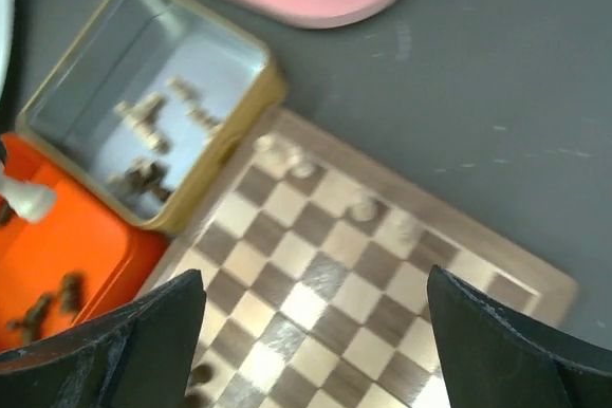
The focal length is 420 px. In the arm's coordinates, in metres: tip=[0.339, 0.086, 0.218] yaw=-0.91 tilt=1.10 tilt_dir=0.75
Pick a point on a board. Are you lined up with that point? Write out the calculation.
Board: pixel (317, 341)
Where the gripper would land if it went straight down: (359, 297)
Offset right in the image ≈ -0.033 m
Offset up in the image ≈ -0.034 m
Image right, in the arm's axes = (cos(yaw), sin(yaw)) = (cos(-0.91), sin(-0.91)) = (0.614, -0.790)
Image up, in the arm's axes = (-sin(yaw), cos(yaw)) = (0.790, 0.614)
Move = offset right × image right + offset up × image up = -0.033 × (0.614, -0.790) + (-0.034) × (0.790, 0.614) = (-0.047, 0.005) m
Target = tip + move = (0.339, 0.086) + (-0.047, 0.005) = (0.292, 0.091) m
Distance to move = √((-0.047)² + 0.005²) = 0.047 m
Lined up (within 0.02 m)? 0.047 ≥ 0.02, so no
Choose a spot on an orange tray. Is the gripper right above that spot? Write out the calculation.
Orange tray: pixel (81, 238)
Where the gripper would land if it went straight down: (359, 297)
Offset right in the image ≈ -0.273 m
Offset up in the image ≈ 0.058 m
Image right, in the arm's axes = (cos(yaw), sin(yaw)) = (cos(-0.91), sin(-0.91)) = (0.614, -0.790)
Image up, in the arm's axes = (-sin(yaw), cos(yaw)) = (0.790, 0.614)
Move = offset right × image right + offset up × image up = -0.273 × (0.614, -0.790) + 0.058 × (0.790, 0.614) = (-0.122, 0.251) m
Target = tip + move = (0.339, 0.086) + (-0.122, 0.251) = (0.217, 0.337) m
Distance to move = √((-0.122)² + 0.251²) = 0.279 m
Lined up (within 0.02 m)? 0.279 ≥ 0.02, so no
